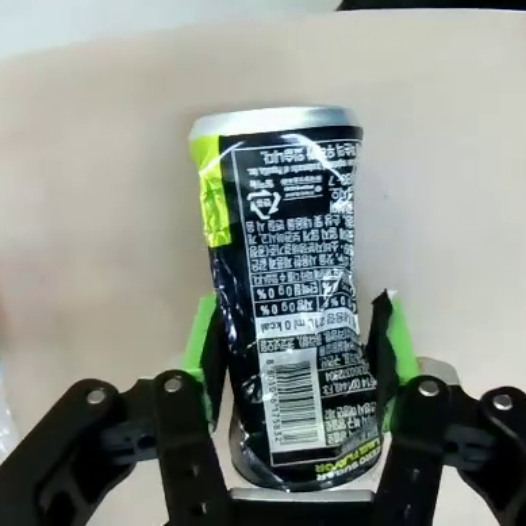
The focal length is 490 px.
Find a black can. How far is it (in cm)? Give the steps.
Position in the image: (283, 284)
Endpoints: (217, 304), (355, 294)
Apparent size = sqrt((355 - 217)**2 + (304 - 294)**2) = 138 px
True size ~ 3.7 cm
Distance from the camera = focal length * true size / apparent size = 490 * 3.7 / 138 = 13.1 cm
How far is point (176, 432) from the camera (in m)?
0.093
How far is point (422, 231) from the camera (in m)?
0.172
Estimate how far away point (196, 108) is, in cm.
15.9
